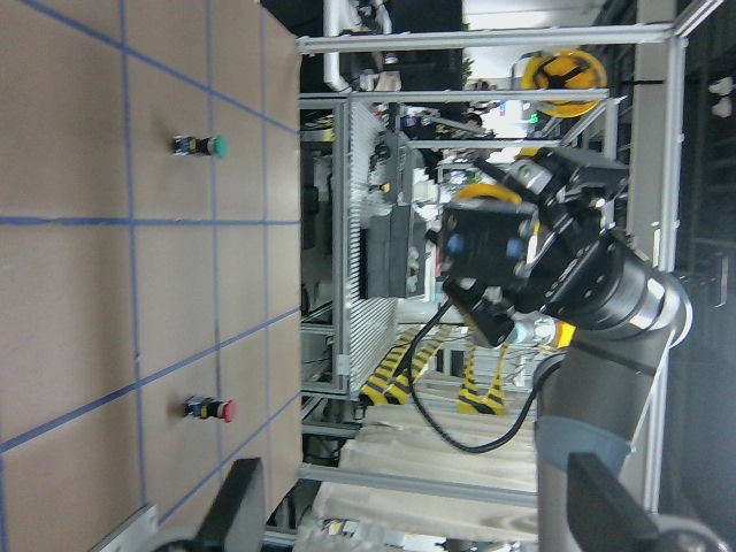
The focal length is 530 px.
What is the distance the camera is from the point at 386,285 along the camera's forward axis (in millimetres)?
2252

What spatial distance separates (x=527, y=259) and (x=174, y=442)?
761 mm

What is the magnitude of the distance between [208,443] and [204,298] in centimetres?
27.4

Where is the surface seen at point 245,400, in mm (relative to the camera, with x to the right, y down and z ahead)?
(-272, 265, 1154)

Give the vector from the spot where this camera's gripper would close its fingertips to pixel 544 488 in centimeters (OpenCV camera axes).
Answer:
(14.6, 13.4, 32.6)

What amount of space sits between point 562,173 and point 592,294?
100mm

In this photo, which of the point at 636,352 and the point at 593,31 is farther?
the point at 593,31

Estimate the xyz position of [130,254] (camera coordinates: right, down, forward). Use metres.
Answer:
(-0.341, -0.033, 0.755)

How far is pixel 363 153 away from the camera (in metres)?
2.270

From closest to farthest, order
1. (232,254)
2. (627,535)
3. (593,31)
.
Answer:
(627,535) < (232,254) < (593,31)

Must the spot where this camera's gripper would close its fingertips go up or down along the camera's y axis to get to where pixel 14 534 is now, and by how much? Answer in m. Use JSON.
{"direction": "down", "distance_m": 0.223}

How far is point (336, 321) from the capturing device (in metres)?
2.098

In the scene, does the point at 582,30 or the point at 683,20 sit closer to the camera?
the point at 683,20

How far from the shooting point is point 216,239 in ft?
3.286

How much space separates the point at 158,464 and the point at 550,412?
0.645 m

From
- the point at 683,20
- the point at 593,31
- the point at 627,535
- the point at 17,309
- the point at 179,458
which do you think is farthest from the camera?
the point at 593,31

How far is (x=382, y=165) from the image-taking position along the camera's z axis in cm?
260.7

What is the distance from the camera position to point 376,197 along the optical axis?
8.189 feet

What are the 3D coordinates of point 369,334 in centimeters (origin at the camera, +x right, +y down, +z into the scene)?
(-0.7, 25.9, 246.5)

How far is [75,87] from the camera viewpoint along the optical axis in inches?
25.22

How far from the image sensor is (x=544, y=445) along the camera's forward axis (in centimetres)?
46.2

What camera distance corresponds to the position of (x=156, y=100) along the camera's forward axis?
2.634ft

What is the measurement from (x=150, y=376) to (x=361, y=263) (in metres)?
1.470

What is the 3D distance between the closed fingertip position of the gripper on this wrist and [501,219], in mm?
181

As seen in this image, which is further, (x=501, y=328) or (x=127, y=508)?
(x=127, y=508)

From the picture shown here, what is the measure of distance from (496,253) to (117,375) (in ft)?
2.047

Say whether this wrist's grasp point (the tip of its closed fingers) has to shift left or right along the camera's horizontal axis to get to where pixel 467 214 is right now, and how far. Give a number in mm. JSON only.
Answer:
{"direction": "right", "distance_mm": 42}
